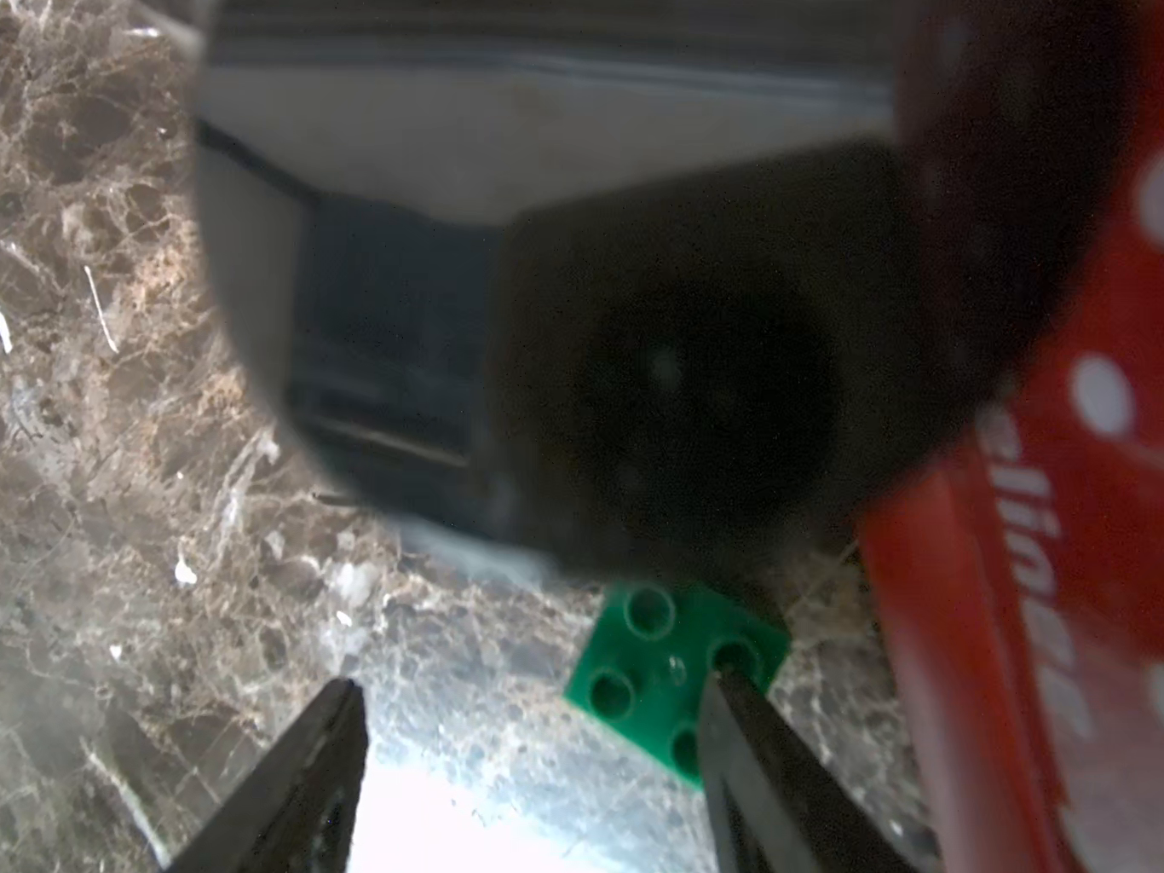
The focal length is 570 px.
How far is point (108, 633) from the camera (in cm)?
16.3
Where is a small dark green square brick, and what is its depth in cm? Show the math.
Pixel: (666, 635)
Endpoints: (623, 735), (719, 595)
Size in the image = √((719 - 623)² + (735 - 595)²) = 170 px
Actual size ≈ 3.1 cm
Distance from the camera = focal length × actual size / size in the image = 570 × 3.1 / 170 = 10.4 cm
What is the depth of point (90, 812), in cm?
16.0
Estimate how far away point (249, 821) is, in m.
0.063
